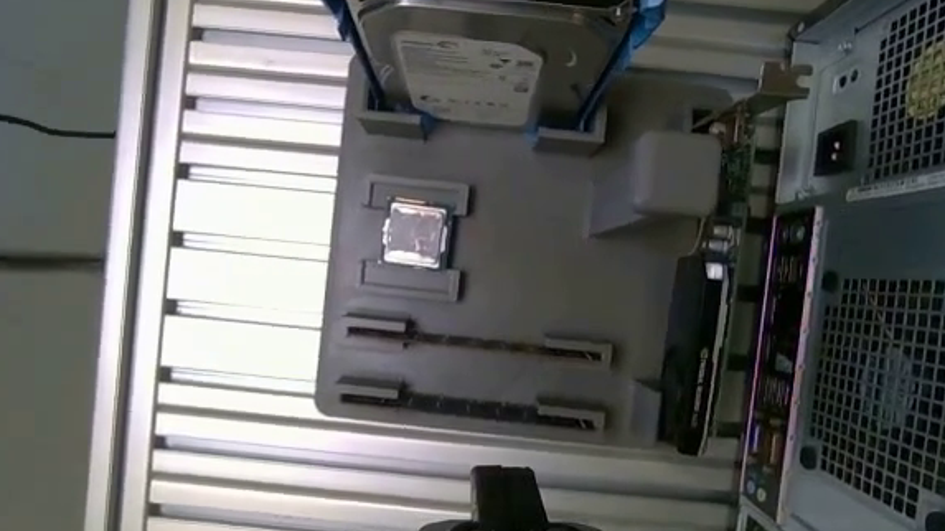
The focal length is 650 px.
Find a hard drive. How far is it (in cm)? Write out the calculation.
Position in the image: (474, 38)
Endpoints: (335, 15), (632, 52)
Span in pixels = sqrt((632 - 335)^2 + (52 - 15)^2) = 299 px
Real span ≈ 11.1 cm
Depth = focal length * real span / span in pixels = 650 * 11.1 / 299 = 24.1 cm
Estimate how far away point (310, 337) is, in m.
0.37
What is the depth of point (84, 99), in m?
1.19
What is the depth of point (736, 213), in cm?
29.0
